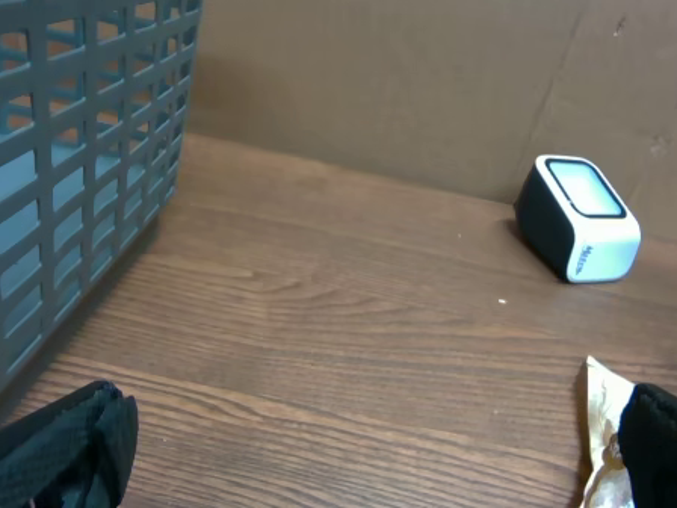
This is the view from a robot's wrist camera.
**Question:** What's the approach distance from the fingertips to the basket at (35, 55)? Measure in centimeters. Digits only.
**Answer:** 11.7

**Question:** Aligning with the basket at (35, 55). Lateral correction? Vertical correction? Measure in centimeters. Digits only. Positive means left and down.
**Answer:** [+11.8, -5.4]

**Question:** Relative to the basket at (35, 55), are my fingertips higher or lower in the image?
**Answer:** lower

